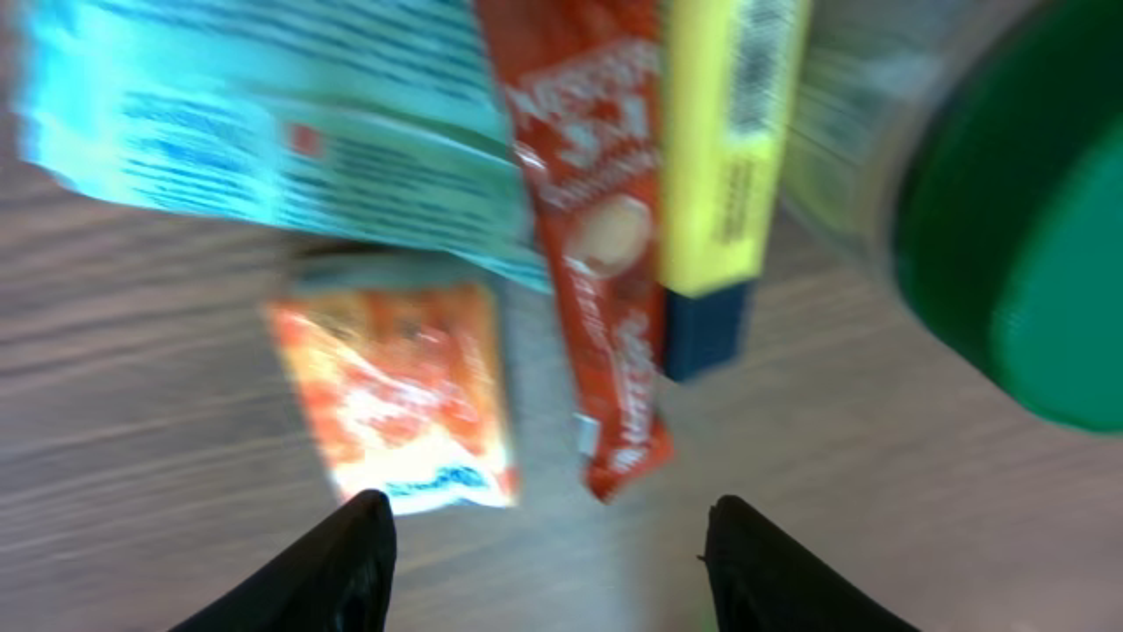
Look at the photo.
Not the length, the width: how wide is the packet at pixel (383, 322)? A rough figure will do. ~0.05 meters
